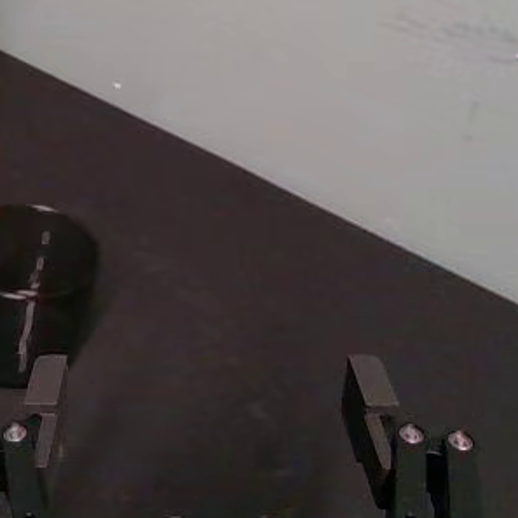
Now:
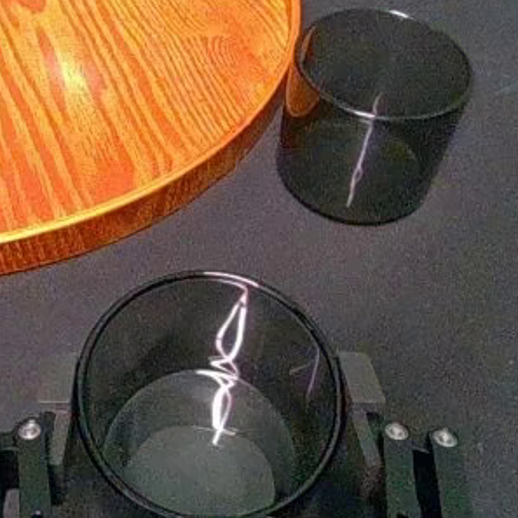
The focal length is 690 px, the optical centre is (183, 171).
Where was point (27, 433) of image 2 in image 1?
on the gripper
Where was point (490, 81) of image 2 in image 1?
[140, 261]
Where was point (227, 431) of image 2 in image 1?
out of view
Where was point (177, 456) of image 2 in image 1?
out of view
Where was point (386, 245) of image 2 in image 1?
hidden
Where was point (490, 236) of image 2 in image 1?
[120, 392]
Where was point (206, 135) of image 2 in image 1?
out of view
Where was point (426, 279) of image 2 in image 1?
[62, 432]
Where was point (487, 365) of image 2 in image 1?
[101, 502]
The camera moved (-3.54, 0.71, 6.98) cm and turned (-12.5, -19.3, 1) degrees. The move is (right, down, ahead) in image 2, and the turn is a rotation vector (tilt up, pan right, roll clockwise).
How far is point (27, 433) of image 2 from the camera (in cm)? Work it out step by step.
In image 1: it moves with the camera, so can't triangulate
Depth by eye ≈ 15.2 cm
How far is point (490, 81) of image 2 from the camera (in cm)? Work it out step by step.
In image 1: (140, 261)
Lens distortion: small
Corrected for the turn = (140, 261) rotated by (12.5, 19.3, -1) degrees = (378, 108)
Parallax in x = 378 − 490 = -112 px
Pixels from centre = 378 − 183 = 195 px
Depth = (focal length × move right − pixels from centre × move ahead) / parallax = (690 × (-3.54) − 195 × 6.98) / (-112) = (-2442.6 − 1361.1) / (-112) = -3803.7 / (-112) = 34.0 cm
